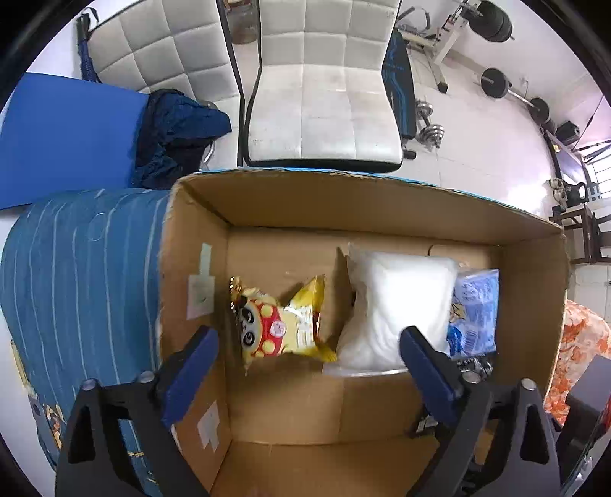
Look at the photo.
distance the surface at (168, 153) to the surface at (143, 246): 14.4 inches
the surface at (274, 288) depth (from camera): 7.5 inches
depth reading for the surface at (143, 246): 7.4 inches
